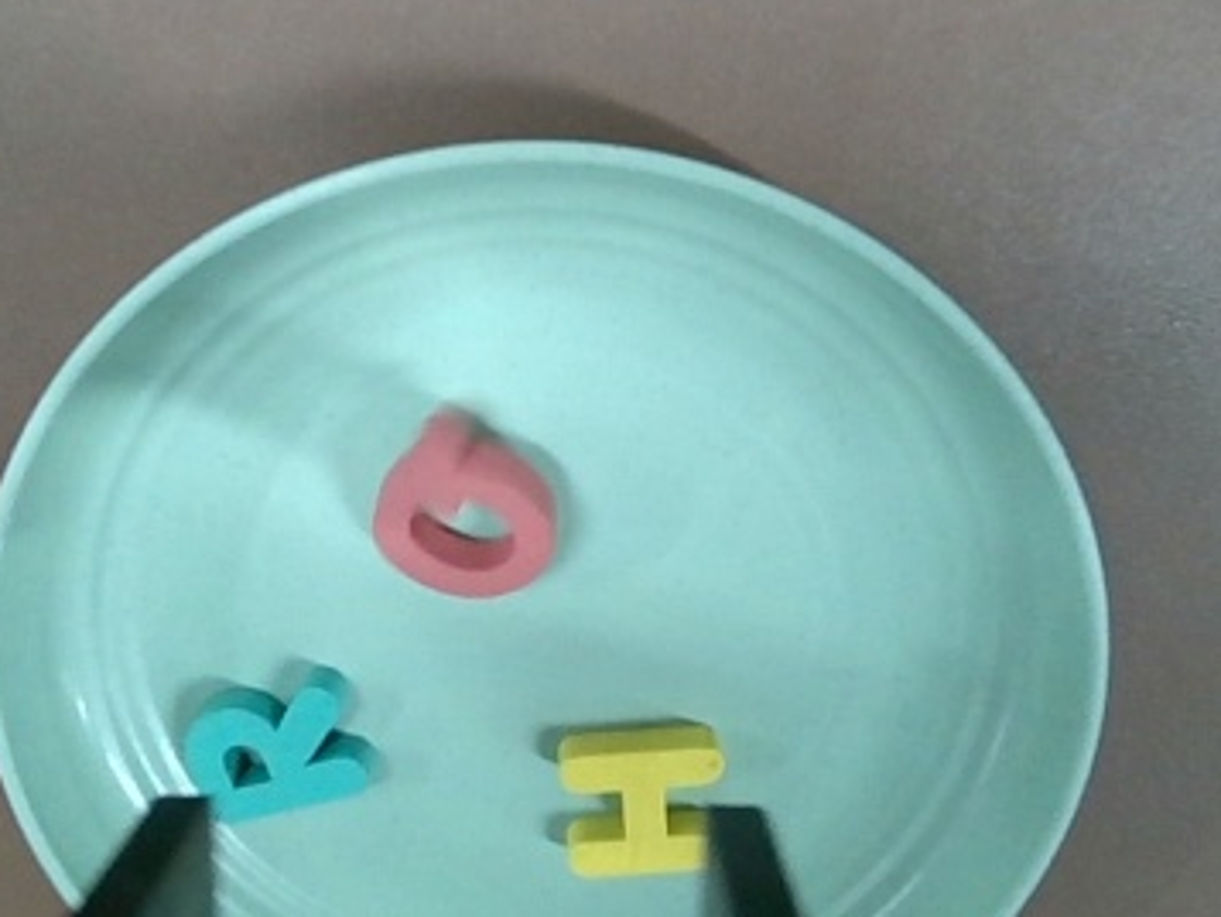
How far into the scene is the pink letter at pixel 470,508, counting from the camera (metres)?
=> 0.247
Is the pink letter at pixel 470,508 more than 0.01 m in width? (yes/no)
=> Yes
